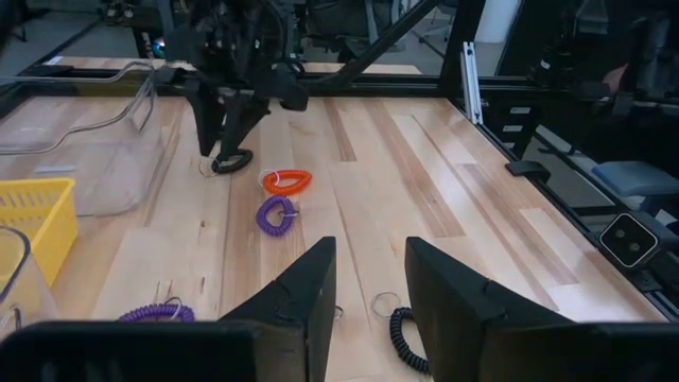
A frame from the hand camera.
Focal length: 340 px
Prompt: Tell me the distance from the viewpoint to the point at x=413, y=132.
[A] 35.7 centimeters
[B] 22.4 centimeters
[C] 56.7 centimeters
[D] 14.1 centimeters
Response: C

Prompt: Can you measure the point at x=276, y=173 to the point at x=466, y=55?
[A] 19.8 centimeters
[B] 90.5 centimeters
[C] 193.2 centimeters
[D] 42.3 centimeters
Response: D

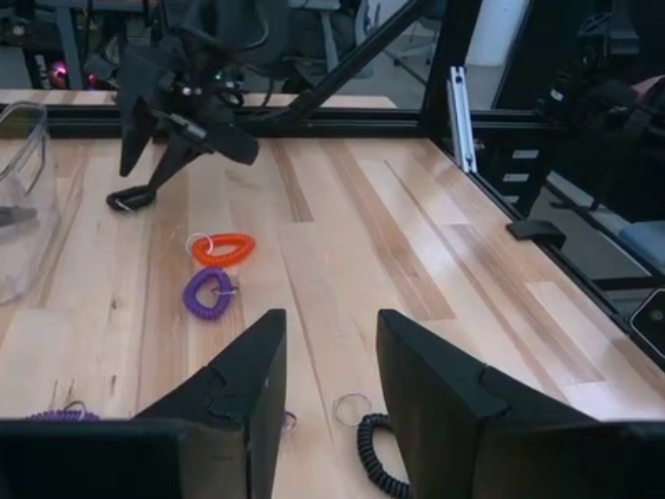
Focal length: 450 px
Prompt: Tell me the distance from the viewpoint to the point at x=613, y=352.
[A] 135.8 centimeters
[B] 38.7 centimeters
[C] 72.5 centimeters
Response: B

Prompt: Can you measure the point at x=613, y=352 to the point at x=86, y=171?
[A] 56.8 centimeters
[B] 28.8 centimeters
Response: A

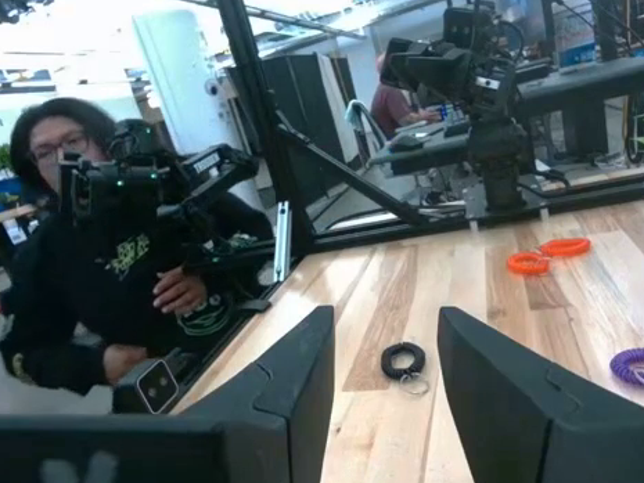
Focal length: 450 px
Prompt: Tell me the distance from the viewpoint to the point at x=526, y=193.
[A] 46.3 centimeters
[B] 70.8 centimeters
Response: B

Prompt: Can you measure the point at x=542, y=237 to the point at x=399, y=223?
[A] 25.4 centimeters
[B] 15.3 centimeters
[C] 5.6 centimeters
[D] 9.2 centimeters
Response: A

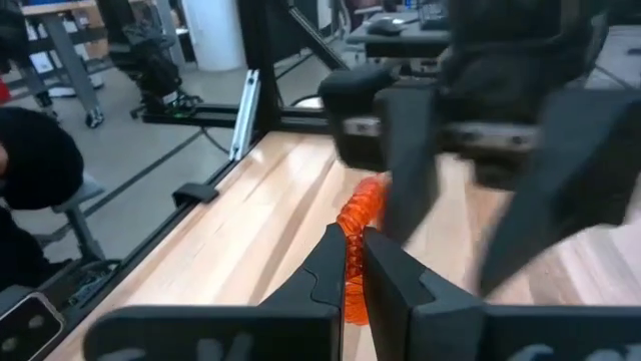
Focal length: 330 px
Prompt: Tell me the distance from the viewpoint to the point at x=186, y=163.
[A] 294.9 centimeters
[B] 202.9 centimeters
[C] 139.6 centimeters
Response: B

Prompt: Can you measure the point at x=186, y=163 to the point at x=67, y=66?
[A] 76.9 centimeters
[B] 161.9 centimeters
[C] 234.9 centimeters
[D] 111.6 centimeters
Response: B

